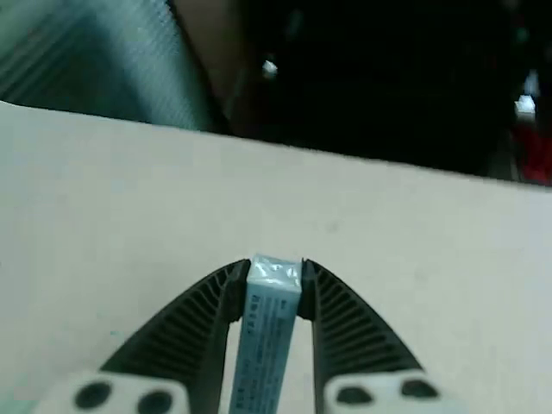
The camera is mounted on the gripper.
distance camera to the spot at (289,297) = 117 mm
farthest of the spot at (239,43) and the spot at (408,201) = the spot at (239,43)
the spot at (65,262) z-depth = 461 mm
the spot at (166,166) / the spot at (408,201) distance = 325 mm
